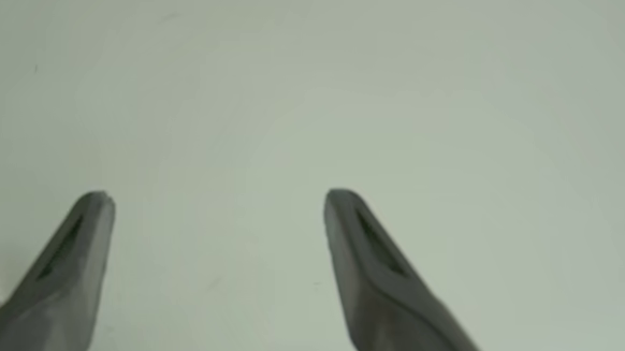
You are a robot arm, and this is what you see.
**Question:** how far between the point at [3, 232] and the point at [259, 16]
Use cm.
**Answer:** 52.4

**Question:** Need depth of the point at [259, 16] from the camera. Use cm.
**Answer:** 61.2

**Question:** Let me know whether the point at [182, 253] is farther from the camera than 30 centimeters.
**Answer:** yep

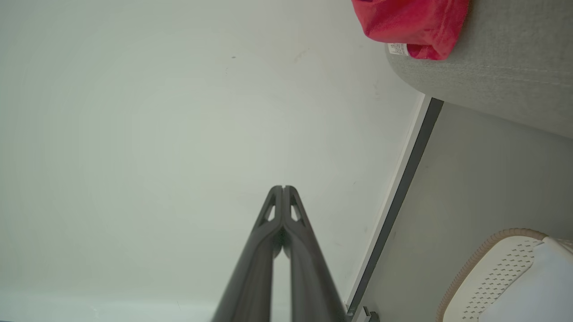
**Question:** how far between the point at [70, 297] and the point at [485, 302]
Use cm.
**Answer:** 148.8

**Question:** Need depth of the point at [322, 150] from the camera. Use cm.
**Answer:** 67.0

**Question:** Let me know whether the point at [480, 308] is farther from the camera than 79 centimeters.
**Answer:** nope

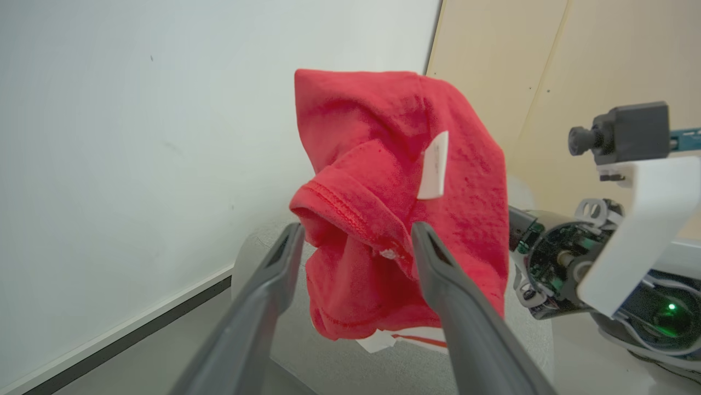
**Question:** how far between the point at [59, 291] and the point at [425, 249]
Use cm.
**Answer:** 65.6

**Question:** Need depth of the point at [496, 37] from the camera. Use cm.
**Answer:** 129.8

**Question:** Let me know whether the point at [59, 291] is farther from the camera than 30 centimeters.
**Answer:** yep

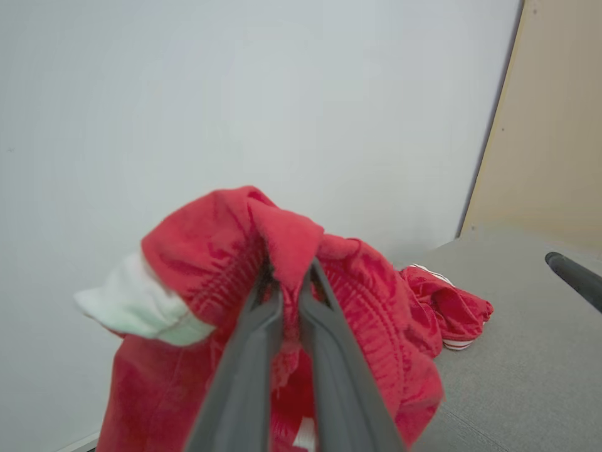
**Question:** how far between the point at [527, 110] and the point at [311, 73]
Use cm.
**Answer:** 117.2

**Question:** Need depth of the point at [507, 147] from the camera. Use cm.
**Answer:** 142.1

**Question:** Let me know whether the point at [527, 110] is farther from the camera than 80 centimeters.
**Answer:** yep

